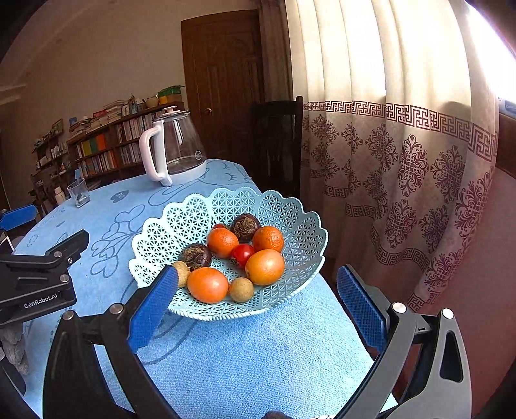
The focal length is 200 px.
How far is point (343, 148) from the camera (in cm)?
76.9
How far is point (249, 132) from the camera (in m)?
1.97
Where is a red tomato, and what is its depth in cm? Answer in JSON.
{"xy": [244, 250], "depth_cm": 21.8}
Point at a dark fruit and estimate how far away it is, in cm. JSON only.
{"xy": [246, 224], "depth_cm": 26.1}
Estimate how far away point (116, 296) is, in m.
0.19
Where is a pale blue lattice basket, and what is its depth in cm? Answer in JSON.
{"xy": [185, 223], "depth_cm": 27.2}
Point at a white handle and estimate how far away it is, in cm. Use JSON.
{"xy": [160, 175], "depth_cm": 44.5}
